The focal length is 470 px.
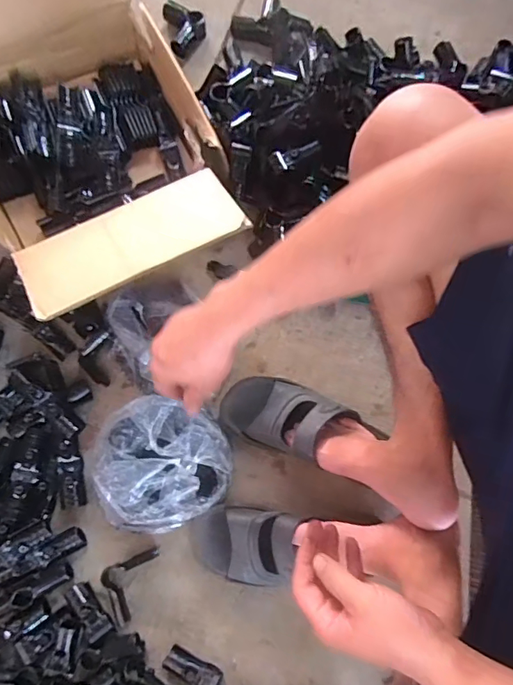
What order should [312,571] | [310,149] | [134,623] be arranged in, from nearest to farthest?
[312,571] < [134,623] < [310,149]

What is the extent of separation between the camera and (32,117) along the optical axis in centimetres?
78.5

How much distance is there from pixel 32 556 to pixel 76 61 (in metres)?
0.79

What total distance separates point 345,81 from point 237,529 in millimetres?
670

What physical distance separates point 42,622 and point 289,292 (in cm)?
58.6

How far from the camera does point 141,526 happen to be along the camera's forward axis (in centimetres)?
65.8

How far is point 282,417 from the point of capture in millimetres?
684

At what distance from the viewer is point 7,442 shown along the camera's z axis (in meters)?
0.71

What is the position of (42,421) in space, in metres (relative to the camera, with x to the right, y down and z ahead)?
(-0.321, 0.127, 0.714)

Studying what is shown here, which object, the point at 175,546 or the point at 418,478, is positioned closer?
the point at 418,478

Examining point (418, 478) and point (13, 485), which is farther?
point (13, 485)

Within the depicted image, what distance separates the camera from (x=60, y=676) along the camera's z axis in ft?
1.95

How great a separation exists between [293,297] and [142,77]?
62.6 centimetres

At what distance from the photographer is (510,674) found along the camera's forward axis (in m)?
0.35

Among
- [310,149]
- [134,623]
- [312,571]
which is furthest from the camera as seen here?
[310,149]

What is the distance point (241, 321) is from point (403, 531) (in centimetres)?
36.0

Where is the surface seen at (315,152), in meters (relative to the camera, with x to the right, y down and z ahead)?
(0.090, -0.274, 0.743)

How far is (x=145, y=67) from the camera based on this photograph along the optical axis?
0.89 m

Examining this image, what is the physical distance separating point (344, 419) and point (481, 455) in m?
0.27

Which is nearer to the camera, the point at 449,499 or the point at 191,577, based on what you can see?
the point at 449,499

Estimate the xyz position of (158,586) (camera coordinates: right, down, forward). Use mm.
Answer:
(-142, 360, 655)

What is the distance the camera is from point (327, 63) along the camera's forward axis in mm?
746

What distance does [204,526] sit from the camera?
2.112ft
